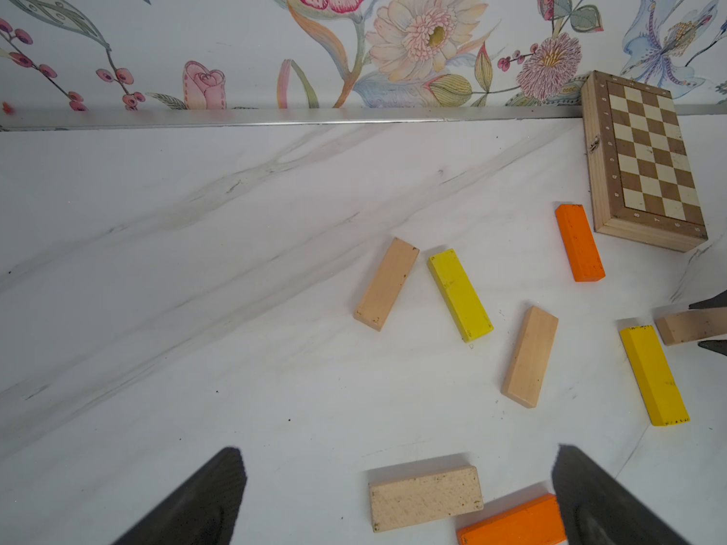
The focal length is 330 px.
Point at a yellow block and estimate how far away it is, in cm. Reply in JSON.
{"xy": [667, 411], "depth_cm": 30.6}
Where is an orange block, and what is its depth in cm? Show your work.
Pixel: (571, 214)
Endpoints: (566, 204), (591, 280)
Apparent size = √((591 - 566)² + (280 - 204)²) = 80 px
Real size ≈ 8.9 cm
Distance = focal length × real size / apparent size = 330 × 8.9 / 80 = 36.7 cm
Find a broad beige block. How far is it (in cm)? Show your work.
Pixel: (406, 502)
Endpoints: (371, 508), (480, 488)
Apparent size = √((480 - 371)² + (508 - 488)²) = 111 px
Real size ≈ 8.7 cm
Distance = focal length × real size / apparent size = 330 × 8.7 / 111 = 25.9 cm
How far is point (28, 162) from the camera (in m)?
0.326
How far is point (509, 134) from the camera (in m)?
0.436
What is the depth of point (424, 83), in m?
0.434
